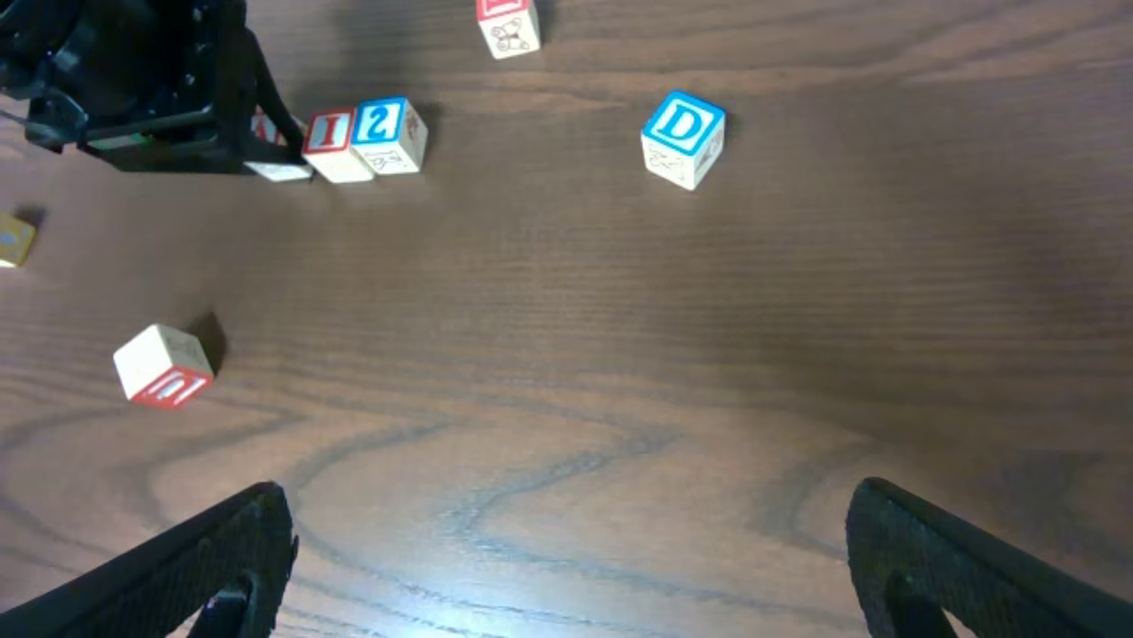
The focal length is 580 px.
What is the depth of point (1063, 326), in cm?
23.8
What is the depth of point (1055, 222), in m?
0.251
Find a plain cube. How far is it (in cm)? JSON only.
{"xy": [328, 153], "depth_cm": 31.4}
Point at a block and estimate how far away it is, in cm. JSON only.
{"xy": [682, 133], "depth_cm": 27.1}
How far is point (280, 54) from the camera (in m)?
0.394
